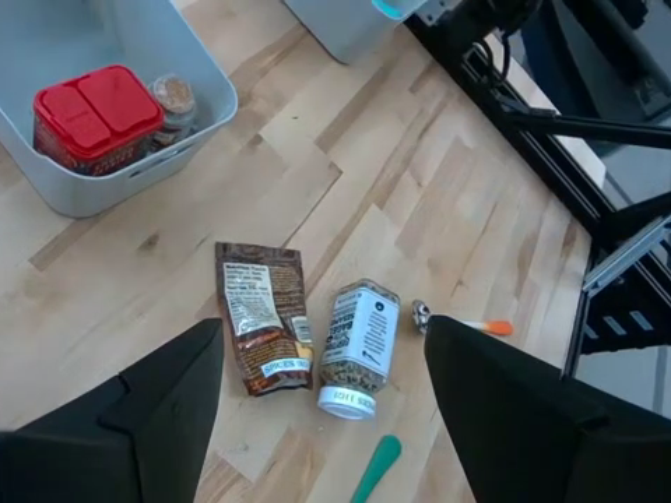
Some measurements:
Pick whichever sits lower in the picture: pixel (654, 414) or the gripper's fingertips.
In the picture, pixel (654, 414) appears lower than the gripper's fingertips.
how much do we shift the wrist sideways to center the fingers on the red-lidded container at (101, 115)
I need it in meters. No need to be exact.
Approximately 0.12 m to the left.
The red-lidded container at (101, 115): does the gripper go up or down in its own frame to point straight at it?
The gripper should go up.
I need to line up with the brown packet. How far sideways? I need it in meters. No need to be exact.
Approximately 0.03 m to the left.
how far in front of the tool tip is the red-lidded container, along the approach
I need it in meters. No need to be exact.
Close to 0.18 m.
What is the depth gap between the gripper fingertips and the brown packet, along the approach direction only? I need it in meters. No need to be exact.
Around 0.22 m to go.
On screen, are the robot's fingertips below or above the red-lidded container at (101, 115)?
The robot's fingertips appear below the red-lidded container at (101, 115) in the image.
